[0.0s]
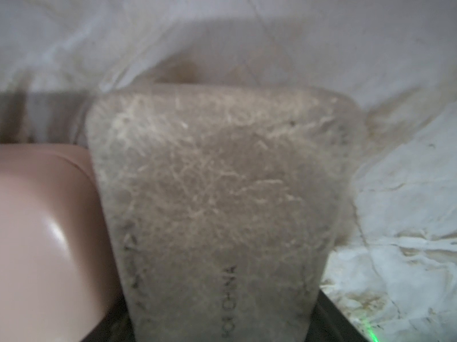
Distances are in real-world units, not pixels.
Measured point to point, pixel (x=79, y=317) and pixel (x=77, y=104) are 0.068 m apart.
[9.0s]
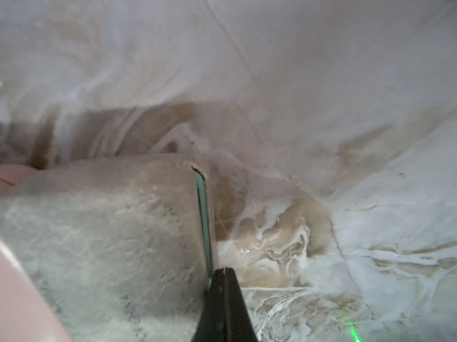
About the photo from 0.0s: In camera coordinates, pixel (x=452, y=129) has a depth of 0.088 m.
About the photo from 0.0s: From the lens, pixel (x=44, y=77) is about 0.064 m away.
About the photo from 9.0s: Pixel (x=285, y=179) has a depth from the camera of 0.098 m.
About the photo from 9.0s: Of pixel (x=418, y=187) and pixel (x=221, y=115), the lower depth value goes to pixel (x=221, y=115).
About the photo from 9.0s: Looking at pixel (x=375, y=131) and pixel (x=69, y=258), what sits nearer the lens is pixel (x=69, y=258).
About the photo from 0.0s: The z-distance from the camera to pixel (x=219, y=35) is 0.065 m.
